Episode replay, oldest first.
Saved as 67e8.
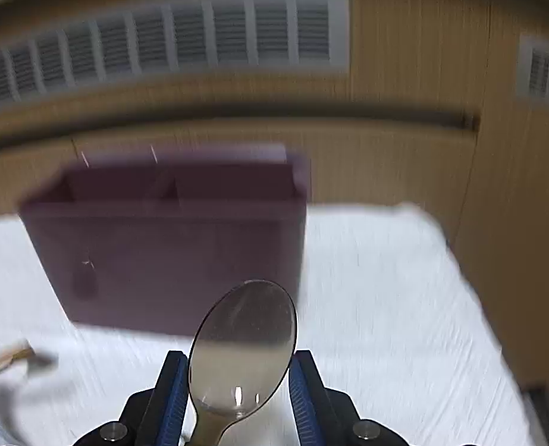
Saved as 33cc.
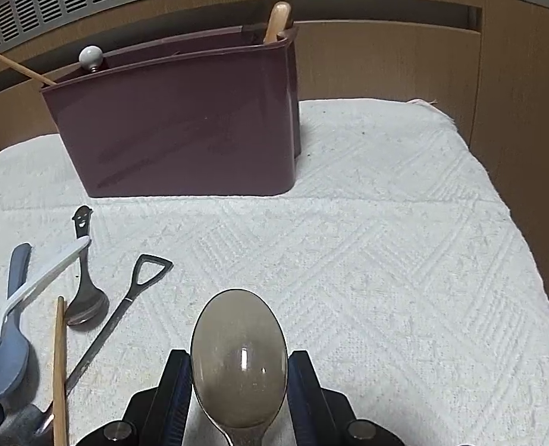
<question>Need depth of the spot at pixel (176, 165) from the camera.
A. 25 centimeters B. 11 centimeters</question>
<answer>A</answer>
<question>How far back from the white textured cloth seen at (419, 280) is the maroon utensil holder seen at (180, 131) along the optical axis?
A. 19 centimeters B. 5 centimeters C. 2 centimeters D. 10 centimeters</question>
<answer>B</answer>
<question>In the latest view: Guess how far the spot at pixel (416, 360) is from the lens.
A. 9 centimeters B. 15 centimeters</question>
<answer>B</answer>
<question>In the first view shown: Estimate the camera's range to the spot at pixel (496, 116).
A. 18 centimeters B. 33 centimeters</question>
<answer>B</answer>
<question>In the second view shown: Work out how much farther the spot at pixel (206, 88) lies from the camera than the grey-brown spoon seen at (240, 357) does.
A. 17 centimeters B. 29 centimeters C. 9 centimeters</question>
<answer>C</answer>
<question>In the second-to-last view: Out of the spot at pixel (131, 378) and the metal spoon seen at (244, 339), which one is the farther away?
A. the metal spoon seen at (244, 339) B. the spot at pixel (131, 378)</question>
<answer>B</answer>
